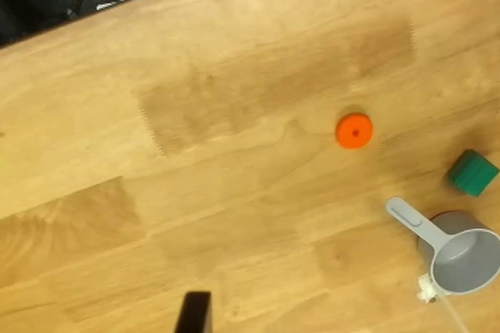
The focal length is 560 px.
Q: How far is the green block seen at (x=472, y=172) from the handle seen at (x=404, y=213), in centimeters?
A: approximately 8.6 cm
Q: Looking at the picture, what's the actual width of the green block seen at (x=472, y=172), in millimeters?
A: approximately 40 mm
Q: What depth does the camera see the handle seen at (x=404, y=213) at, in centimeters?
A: approximately 57.8 cm
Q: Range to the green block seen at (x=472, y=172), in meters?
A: approximately 0.588 m
